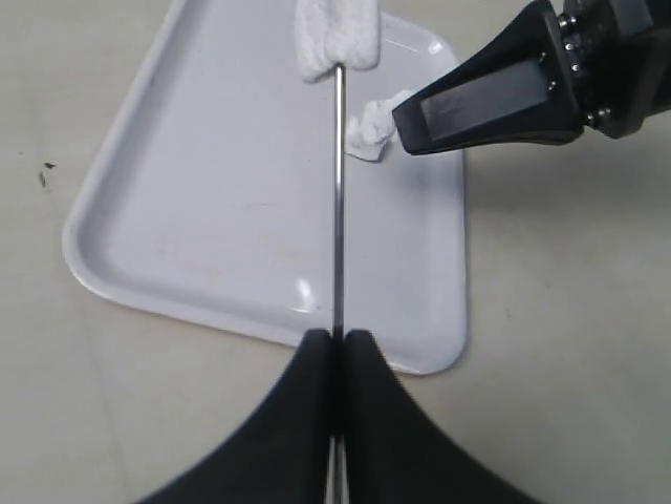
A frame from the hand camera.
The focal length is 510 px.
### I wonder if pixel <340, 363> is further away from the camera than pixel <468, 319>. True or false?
false

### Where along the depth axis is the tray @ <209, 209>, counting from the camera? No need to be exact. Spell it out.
twenty-six centimetres

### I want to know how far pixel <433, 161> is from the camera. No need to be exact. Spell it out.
thirty-three centimetres

